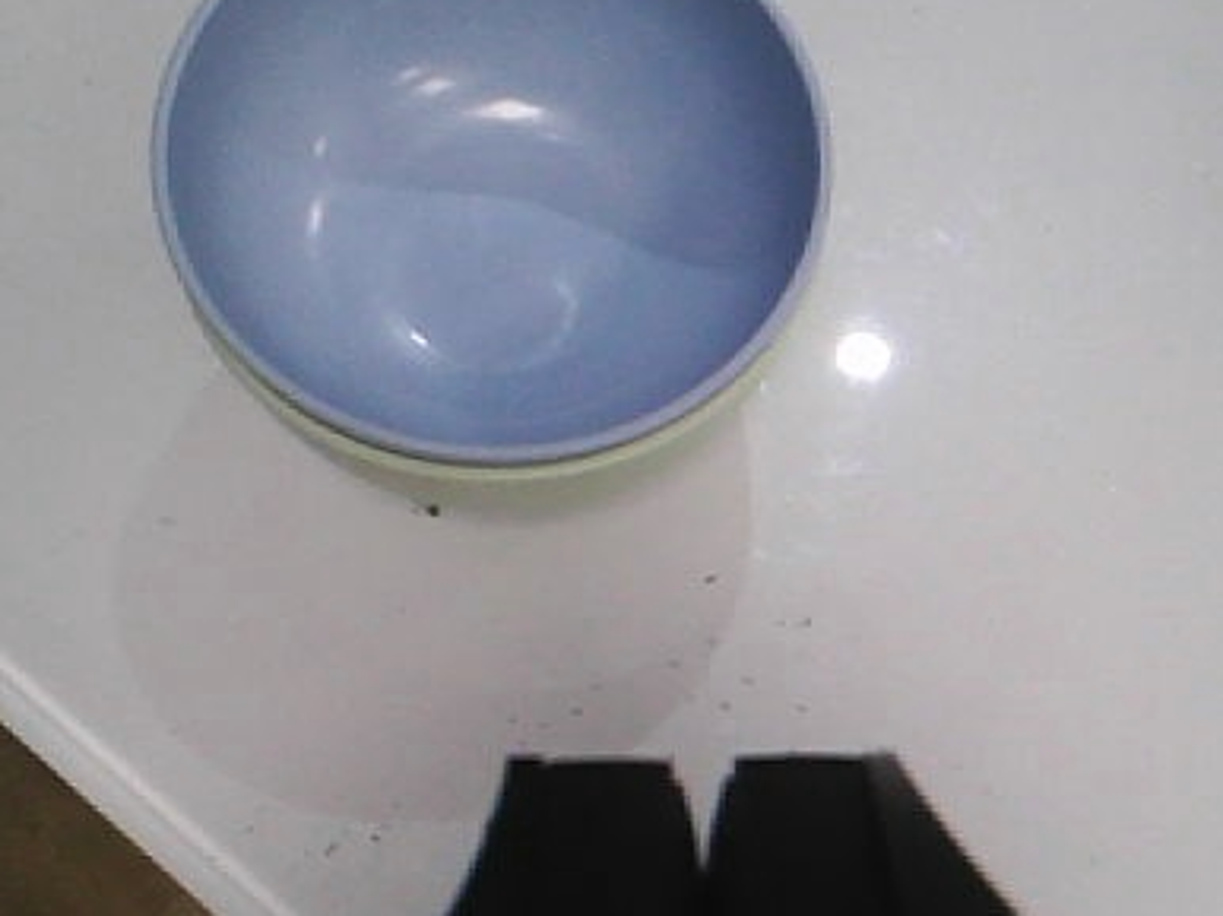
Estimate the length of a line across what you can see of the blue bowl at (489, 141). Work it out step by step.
Real size ~ 13.4 cm
Opposite edges: (156, 169), (825, 169)
Size in the image = 825 - 156 = 669 px
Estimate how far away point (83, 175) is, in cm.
39.7
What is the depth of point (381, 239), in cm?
36.1
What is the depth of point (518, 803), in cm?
10.6
